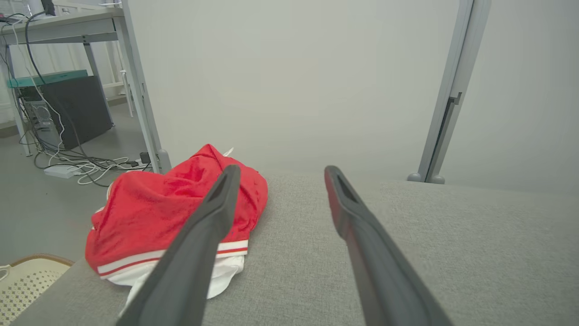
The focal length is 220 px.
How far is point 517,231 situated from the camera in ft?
0.990

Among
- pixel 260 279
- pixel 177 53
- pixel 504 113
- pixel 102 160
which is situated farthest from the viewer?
pixel 102 160

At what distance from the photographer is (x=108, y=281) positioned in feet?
0.823

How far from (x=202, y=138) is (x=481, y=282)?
850 millimetres

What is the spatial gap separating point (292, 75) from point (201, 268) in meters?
0.679

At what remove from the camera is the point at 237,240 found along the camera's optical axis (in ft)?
0.904

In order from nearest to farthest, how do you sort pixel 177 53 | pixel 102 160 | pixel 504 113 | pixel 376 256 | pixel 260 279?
pixel 376 256
pixel 260 279
pixel 504 113
pixel 177 53
pixel 102 160

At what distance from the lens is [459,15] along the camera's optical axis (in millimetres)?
526

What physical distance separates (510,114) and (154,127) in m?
1.200

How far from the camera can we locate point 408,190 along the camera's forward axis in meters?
0.413

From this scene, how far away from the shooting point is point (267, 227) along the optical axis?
322 millimetres

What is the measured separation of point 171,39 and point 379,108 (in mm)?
705

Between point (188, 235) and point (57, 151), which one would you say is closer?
point (188, 235)

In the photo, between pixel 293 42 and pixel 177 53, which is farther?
pixel 177 53

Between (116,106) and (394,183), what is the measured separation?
331.4 centimetres

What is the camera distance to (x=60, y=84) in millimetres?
1420

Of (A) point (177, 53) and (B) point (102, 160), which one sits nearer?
(A) point (177, 53)

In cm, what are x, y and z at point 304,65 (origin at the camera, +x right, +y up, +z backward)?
(4.9, 27.7, -66.0)

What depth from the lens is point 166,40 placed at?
0.723 m

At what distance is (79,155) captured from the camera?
1454mm

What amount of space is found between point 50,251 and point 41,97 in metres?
1.170

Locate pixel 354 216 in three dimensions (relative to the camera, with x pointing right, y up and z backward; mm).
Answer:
(22, -20, -75)

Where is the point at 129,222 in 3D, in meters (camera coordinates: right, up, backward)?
(-0.176, -0.071, -0.242)
